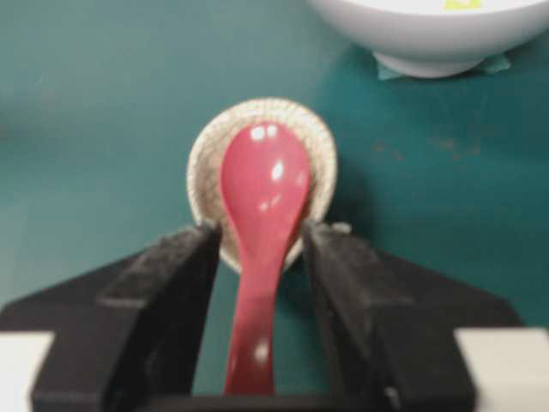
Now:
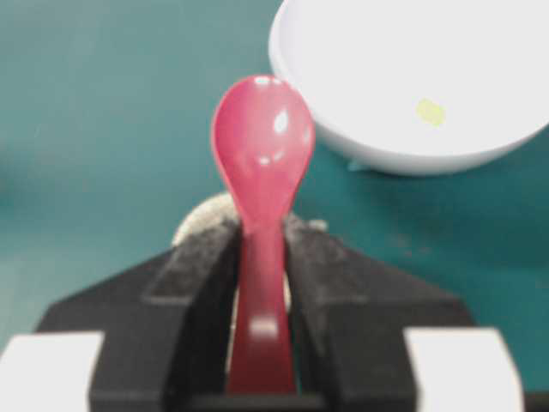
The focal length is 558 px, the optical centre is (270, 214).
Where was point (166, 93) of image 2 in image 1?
[174, 27]
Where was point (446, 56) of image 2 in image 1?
out of view
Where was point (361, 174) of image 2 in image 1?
[394, 83]
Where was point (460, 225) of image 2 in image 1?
[514, 122]
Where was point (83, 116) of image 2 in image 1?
[87, 58]
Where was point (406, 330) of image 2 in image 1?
on the gripper
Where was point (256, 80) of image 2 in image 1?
moved
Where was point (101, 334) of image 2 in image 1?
on the gripper
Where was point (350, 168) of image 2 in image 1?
[381, 77]
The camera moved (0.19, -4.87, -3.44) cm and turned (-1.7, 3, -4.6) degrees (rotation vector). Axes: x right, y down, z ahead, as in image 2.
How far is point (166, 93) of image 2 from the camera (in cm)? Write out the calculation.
In image 1: (174, 27)
Lens distortion: small
Without the rotation = (174, 27) rotated by (1.7, -3, 4.6) degrees = (159, -2)
Shift in y = -2 - 93 = -95 px
Pixels from centre = -2 - 214 = -216 px
Depth = (focal length · move down - pixels from centre · move ahead) / shift = (558 · (-4.87) - (-216) · (-3.44)) / (-95) = (-2717.46 - 743.04) / (-95) = -3460.5 / (-95) = 36.4 cm
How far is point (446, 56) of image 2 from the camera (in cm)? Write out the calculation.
In image 1: out of view, so can't triangulate
Estimated depth ≈ 34.1 cm
